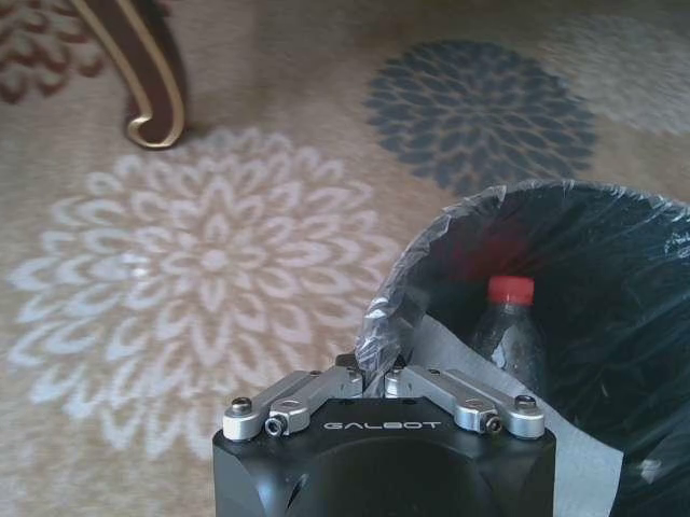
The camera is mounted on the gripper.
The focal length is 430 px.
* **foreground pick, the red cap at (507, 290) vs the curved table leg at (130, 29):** the red cap
